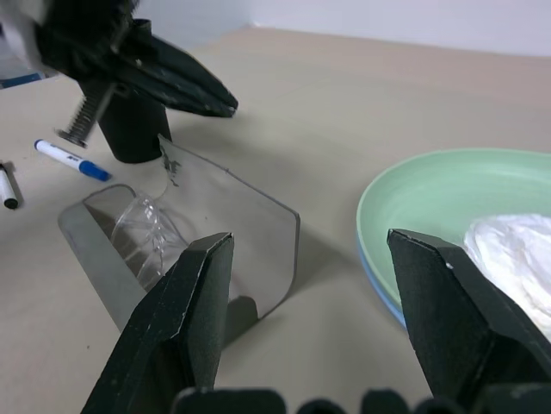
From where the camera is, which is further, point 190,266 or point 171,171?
point 171,171

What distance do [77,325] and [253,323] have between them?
10.0 cm

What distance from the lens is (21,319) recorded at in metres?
0.19

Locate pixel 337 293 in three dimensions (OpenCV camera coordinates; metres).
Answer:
(0.037, 0.046, 0.185)

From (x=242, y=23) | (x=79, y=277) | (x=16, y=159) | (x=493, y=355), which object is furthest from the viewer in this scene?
(x=242, y=23)

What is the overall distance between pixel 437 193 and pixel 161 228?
0.637 ft

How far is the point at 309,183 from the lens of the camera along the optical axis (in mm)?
272

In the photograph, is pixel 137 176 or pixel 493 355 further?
pixel 137 176

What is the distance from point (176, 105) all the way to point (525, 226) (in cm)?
19.9

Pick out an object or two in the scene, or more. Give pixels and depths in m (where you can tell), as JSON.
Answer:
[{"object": "glasses", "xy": [142, 232]}, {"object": "case", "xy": [181, 249]}, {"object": "crumpled tissue", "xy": [516, 259], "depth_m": 0.161}]

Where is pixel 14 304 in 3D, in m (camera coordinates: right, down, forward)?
(-0.152, 0.057, 0.199)

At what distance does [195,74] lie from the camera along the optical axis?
19.9 cm

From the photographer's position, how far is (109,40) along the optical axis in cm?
17.7

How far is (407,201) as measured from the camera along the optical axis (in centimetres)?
22.5

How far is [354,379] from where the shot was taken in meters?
0.15

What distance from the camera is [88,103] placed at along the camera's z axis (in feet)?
0.64

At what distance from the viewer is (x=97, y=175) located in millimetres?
300

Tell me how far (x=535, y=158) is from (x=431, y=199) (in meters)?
0.08
